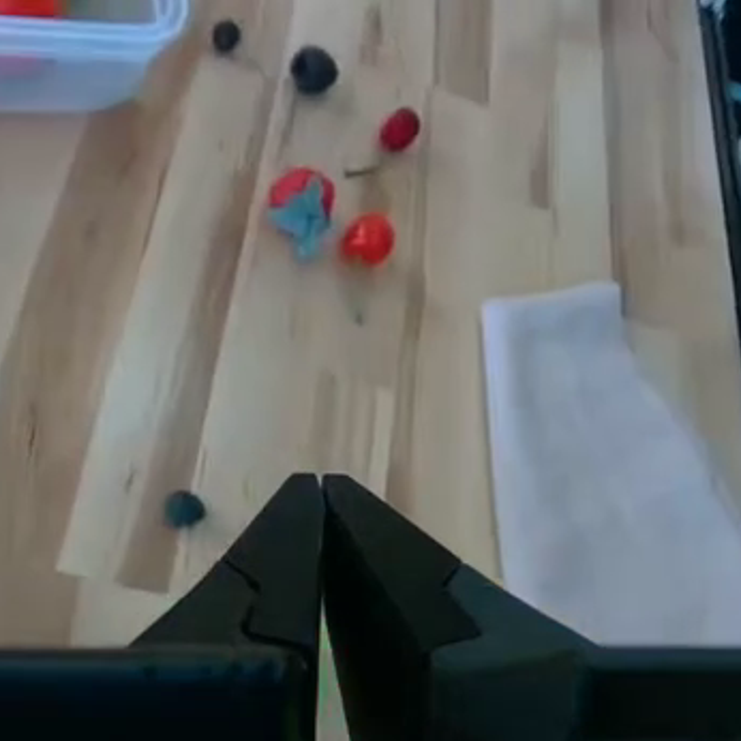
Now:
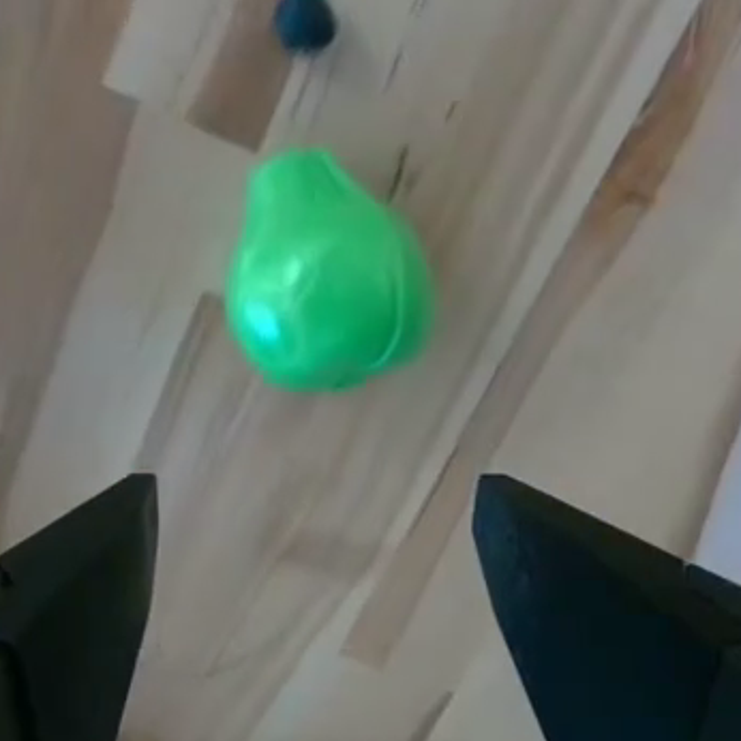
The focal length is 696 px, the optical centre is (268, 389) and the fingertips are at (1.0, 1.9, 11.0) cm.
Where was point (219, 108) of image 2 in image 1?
[136, 570]
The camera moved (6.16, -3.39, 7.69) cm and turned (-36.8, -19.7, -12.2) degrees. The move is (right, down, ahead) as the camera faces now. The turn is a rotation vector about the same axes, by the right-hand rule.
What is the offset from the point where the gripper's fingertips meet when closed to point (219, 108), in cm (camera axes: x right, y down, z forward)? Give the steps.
In image 1: (136, 570)
Lens distortion: small
Without the rotation = (136, 570) rotated by (36.8, 19.7, 12.2) degrees = (399, 97)
Shift in x = 399 - 219 = 180 px
Pixels from centre = 399 - 268 = 131 px
Depth = (focal length × move right - pixels from centre × move ahead) / shift = (696 × 6.16 - 131 × 7.69) / 180 = (4287.36 - 1007.39) / 180 = 3279.97 / 180 = 18.2 cm
Right of the camera = (x - centre x) × depth / focal length = (219 - 268) × 18.2 / 696 = -1.3 cm
Down from the camera = (y - centre y) × depth / focal length = (108 - 389) × 18.2 / 696 = -7.3 cm
Offset = (right, down, depth) - fingertips = (-1.3, -7.3, 18.2) - (1.0, 1.9, 11.0) = (-2.3, -9.2, 7.2) cm
Would closing now pinch that exact spot? no
